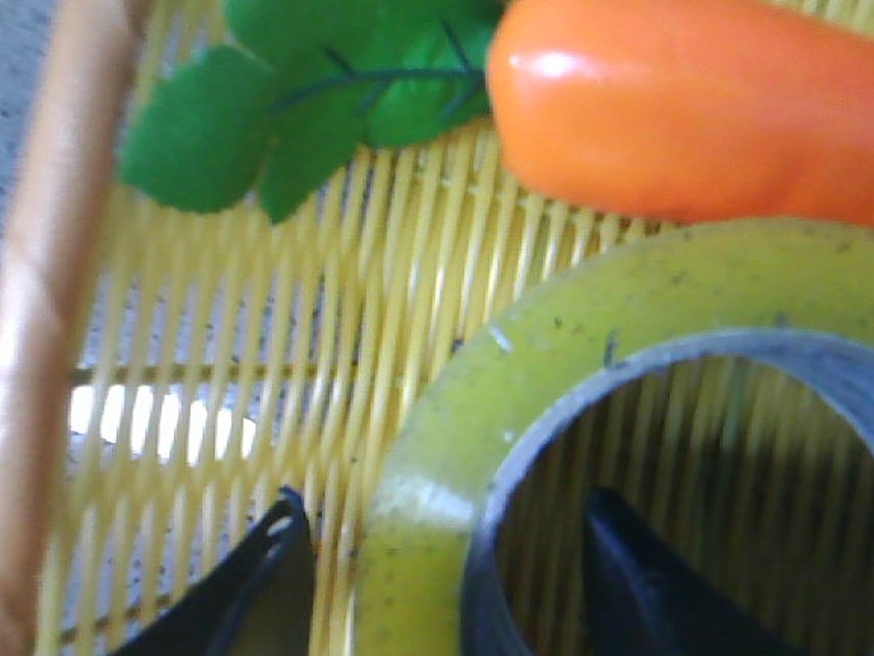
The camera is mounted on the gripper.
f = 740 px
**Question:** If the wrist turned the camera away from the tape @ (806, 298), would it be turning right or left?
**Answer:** left

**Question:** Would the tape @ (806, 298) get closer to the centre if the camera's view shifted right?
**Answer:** yes

